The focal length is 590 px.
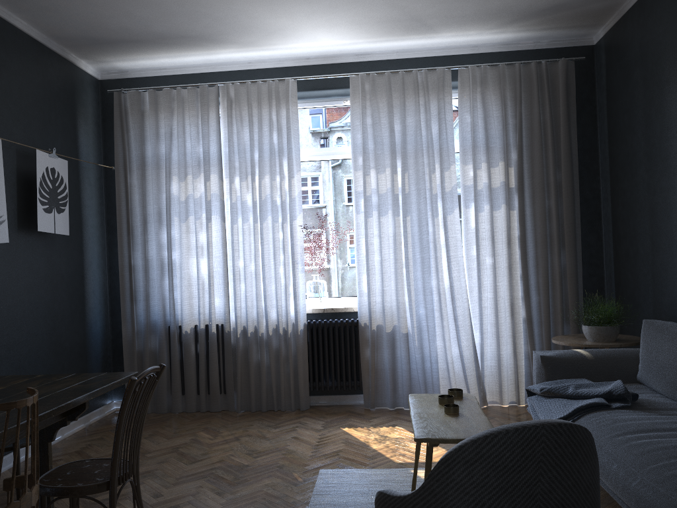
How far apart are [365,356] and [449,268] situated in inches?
39.4

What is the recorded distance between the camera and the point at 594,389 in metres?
3.11

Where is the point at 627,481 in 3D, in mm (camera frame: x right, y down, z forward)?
(1098, 826, 2225)

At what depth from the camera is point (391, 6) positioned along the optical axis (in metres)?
4.13

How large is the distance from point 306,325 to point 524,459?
3.64m

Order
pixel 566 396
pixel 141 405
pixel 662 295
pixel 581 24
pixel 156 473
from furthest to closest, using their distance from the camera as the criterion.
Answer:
pixel 581 24, pixel 662 295, pixel 156 473, pixel 566 396, pixel 141 405

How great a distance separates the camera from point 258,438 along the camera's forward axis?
4.14m

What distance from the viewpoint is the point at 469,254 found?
15.7ft

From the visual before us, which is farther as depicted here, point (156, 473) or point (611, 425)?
point (156, 473)

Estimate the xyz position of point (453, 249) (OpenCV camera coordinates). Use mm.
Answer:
(931, -111, 4760)

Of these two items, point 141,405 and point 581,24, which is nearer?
point 141,405

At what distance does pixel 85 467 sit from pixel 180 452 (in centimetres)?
152

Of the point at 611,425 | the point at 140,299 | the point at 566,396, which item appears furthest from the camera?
the point at 140,299

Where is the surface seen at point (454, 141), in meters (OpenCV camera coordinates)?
(1.02, -1.08, 5.18)

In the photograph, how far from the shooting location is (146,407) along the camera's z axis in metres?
2.48

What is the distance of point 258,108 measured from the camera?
4901 millimetres

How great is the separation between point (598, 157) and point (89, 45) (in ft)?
13.8

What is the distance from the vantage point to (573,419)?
117 inches

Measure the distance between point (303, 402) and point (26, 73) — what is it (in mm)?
3238

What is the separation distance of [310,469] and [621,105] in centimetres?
346

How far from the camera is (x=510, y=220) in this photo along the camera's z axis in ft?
15.6

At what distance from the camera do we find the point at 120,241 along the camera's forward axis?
5.03 m

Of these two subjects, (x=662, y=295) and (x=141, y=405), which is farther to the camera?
(x=662, y=295)
